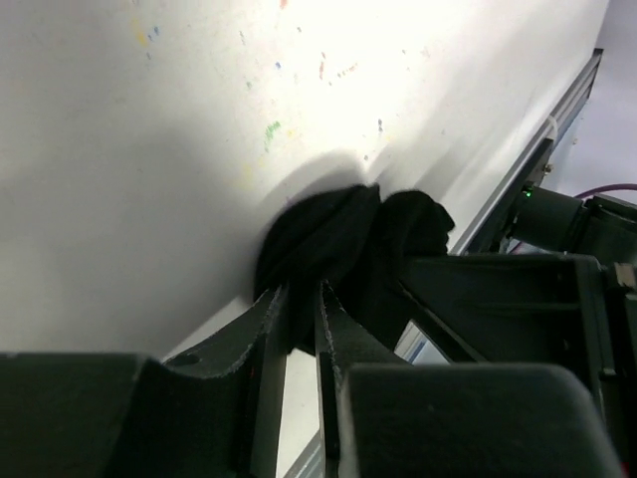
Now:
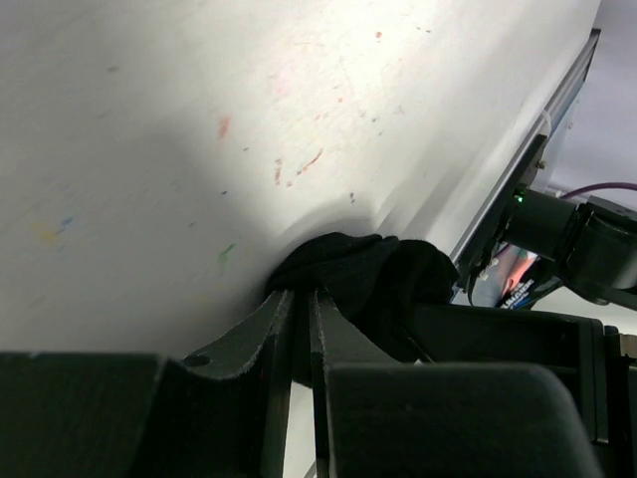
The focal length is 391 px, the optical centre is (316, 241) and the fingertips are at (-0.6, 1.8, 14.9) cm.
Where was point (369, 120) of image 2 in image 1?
[400, 50]
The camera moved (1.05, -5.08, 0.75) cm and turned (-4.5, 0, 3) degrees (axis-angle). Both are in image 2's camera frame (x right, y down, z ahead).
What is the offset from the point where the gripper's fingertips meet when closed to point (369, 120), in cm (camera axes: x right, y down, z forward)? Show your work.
Same point in image 1: (400, 50)
Lens distortion: small
Corrected for the turn = (400, 50) rotated by (4.5, 0, -3) degrees = (392, 6)
Parallax in y = 6 - 120 = -114 px
Pixels from centre = 6 - 241 = -235 px
Depth = (focal length × move down - pixels from centre × move ahead) / parallax = (391 × (-5.08) - (-235) × 0.75) / (-114) = (-1986.28 - (-176.25)) / (-114) = -1810.03 / (-114) = 15.9 cm
Right of the camera = (x - centre x) × depth / focal length = (369 - 316) × 15.9 / 391 = 2.2 cm
Down from the camera = (y - centre y) × depth / focal length = (120 - 241) × 15.9 / 391 = -4.9 cm
From the fingertips = (right, down, depth) - fingertips = (2.2, -4.9, 15.9) - (-0.6, 1.8, 14.9) = (2.8, -6.7, 1.0) cm
Is that point where the fingertips would close? no
